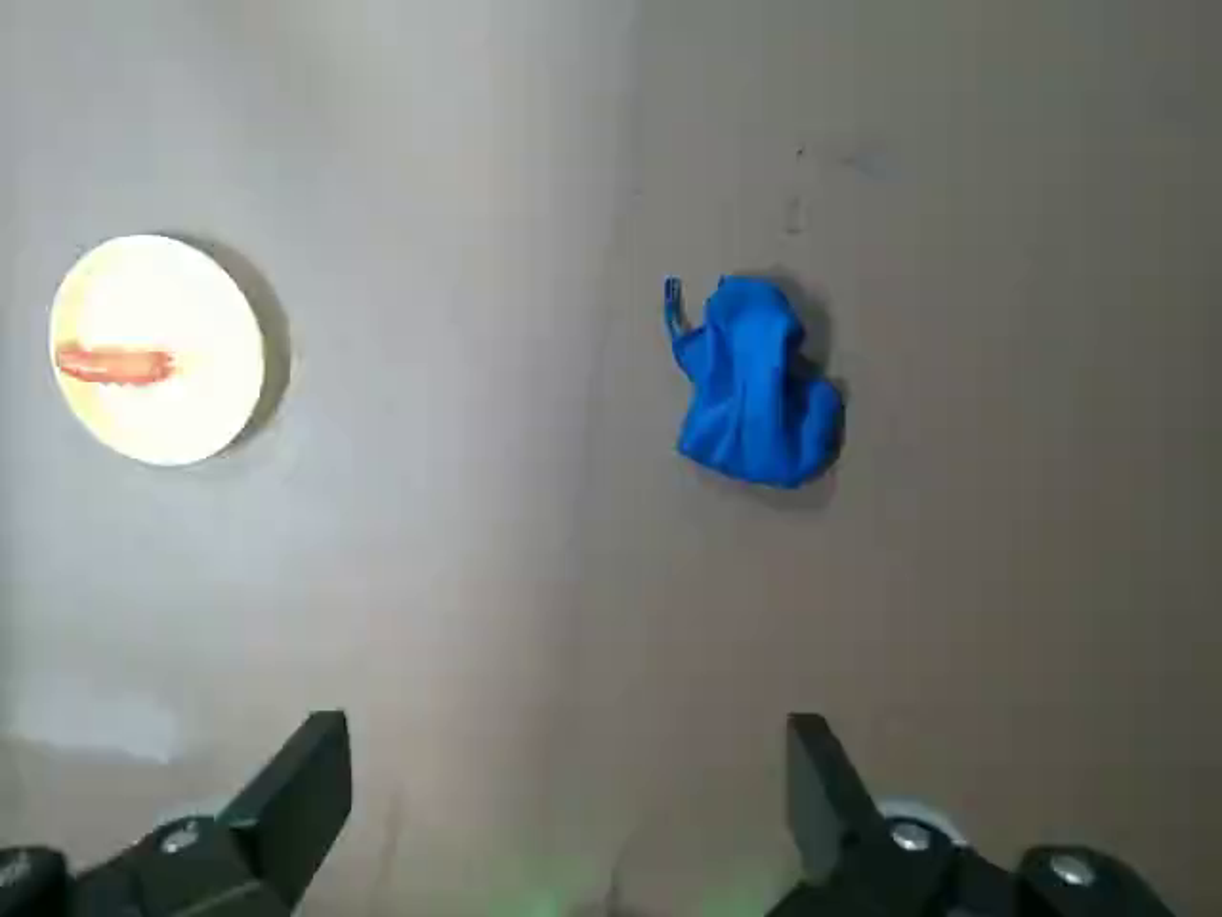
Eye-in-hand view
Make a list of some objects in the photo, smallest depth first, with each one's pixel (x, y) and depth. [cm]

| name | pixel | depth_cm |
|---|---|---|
| blue cloth | [758, 413] | 54.3 |
| orange sausage | [102, 363] | 58.4 |
| round yellow plate | [155, 348] | 60.6 |

